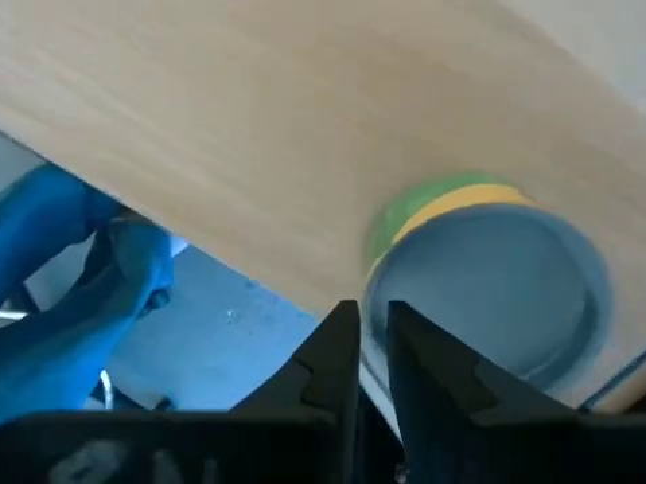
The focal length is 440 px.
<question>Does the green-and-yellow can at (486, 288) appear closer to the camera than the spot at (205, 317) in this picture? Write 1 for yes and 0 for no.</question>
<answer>1</answer>
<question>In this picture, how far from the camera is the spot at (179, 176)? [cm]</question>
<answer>approx. 14 cm</answer>
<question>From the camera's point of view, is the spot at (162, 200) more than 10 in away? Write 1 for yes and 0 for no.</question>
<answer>0</answer>
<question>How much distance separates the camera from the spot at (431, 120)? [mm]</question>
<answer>approx. 125 mm</answer>
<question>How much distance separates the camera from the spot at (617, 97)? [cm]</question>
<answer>approx. 12 cm</answer>
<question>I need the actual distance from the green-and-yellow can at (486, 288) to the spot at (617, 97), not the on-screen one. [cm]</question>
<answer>approx. 7 cm</answer>
